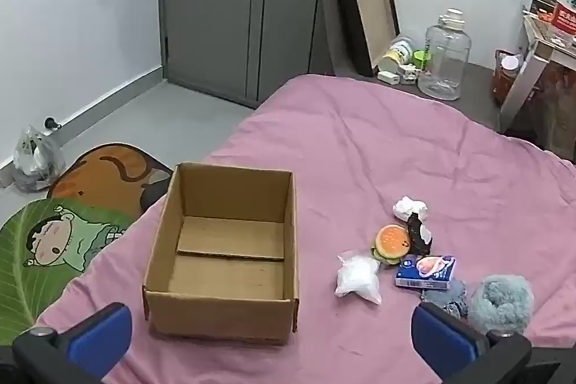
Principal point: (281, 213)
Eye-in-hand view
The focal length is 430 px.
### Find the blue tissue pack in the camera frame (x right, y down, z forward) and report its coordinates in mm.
(190, 84, 503)

